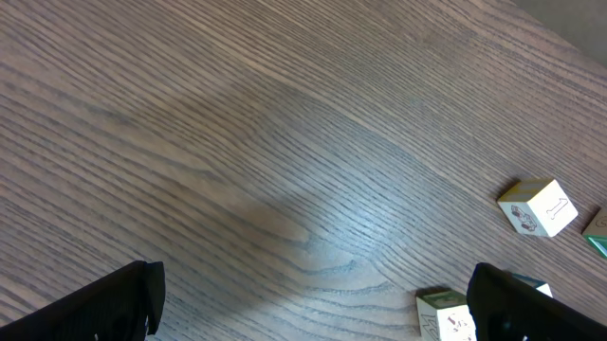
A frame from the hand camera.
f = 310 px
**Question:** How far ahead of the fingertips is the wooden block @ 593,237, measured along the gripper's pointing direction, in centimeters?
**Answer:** 12.3cm forward.

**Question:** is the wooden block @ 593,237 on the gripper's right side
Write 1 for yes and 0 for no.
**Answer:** 1

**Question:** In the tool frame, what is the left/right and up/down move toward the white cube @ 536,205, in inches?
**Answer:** Move the gripper 6.3in right and 1.7in down.

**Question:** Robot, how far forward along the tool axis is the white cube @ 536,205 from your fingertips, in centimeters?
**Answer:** 11.0cm in the pointing direction.

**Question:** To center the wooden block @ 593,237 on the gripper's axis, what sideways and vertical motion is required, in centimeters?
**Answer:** It's 22.8cm right and 8.1cm down.

